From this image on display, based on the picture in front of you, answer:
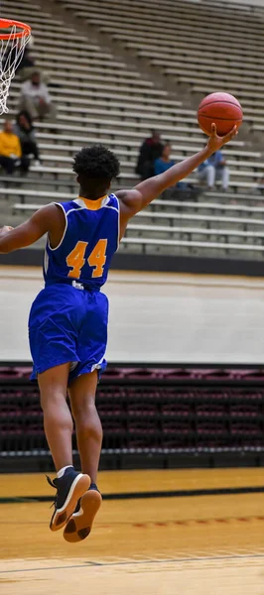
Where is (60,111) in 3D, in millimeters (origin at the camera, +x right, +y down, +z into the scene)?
(-1160, -2999, 16172)

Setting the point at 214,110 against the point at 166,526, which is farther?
the point at 166,526

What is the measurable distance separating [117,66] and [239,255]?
5.94 metres

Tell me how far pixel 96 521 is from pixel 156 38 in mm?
13572

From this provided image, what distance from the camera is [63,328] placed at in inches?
190

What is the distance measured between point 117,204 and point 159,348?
8776 millimetres

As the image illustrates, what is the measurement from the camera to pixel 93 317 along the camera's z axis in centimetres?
493

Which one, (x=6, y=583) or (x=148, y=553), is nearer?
(x=6, y=583)

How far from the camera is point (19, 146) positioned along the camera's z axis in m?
13.5

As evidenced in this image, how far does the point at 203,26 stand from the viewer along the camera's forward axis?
67.9 feet

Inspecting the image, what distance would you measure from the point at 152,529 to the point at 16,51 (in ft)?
14.8

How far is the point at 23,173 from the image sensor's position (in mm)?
12664

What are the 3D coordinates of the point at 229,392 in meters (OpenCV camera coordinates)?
(1.25, 1.21, 12.81)

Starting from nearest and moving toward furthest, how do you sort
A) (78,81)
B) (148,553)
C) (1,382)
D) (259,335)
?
(148,553) < (1,382) < (259,335) < (78,81)

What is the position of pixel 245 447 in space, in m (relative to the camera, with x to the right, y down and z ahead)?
(1.44, 1.91, 12.76)

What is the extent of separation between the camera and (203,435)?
12.6 meters

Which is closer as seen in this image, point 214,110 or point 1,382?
point 214,110

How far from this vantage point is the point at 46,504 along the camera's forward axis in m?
9.14

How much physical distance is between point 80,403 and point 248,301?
9307 mm

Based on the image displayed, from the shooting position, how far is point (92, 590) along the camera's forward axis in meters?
4.86

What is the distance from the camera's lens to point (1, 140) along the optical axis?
13414 mm

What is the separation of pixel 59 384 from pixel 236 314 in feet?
30.8

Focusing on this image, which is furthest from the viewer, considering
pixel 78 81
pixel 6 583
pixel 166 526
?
pixel 78 81
